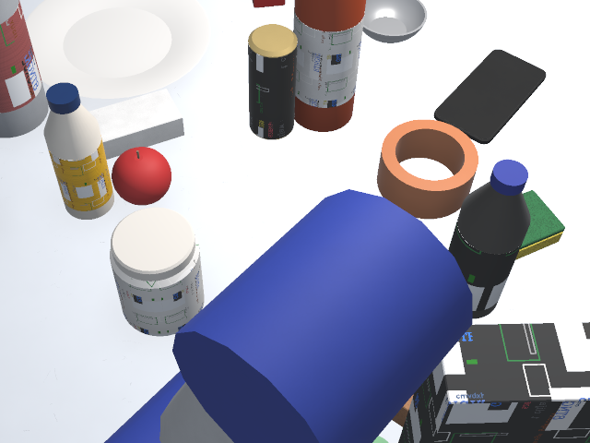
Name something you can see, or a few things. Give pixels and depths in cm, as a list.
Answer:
- bottle [491,233]: 73.2 cm
- box [138,123]: 94.7 cm

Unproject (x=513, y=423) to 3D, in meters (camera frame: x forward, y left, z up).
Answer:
(0.509, -0.133, -0.123)

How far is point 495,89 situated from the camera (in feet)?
3.390

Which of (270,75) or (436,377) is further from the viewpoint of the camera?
(270,75)

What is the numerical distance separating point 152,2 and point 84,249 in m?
0.405

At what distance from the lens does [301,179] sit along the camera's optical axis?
94.3 centimetres

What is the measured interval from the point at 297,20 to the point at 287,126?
0.131 metres

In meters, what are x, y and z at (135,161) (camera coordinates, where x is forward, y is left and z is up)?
(0.873, 0.167, 0.062)

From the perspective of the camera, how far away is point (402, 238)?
0.387m

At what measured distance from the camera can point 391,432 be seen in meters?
0.759

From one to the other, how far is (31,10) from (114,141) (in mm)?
299

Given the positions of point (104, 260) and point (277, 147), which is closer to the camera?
point (104, 260)

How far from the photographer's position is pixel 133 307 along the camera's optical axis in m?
0.776

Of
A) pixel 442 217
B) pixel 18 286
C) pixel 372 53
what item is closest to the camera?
pixel 18 286

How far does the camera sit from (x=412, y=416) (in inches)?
23.48

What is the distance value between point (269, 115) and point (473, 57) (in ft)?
1.014

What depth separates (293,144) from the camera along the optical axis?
3.202ft

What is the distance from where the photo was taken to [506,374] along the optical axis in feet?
1.628
